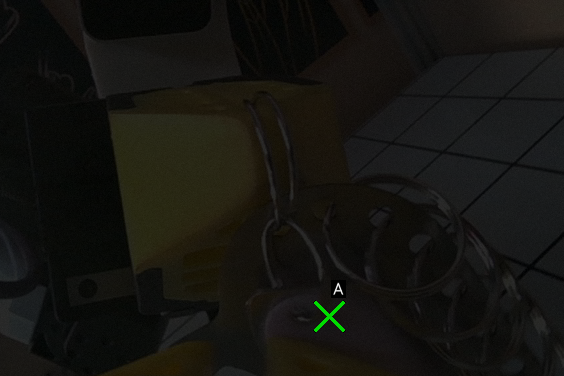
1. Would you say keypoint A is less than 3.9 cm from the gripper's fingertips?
Yes.
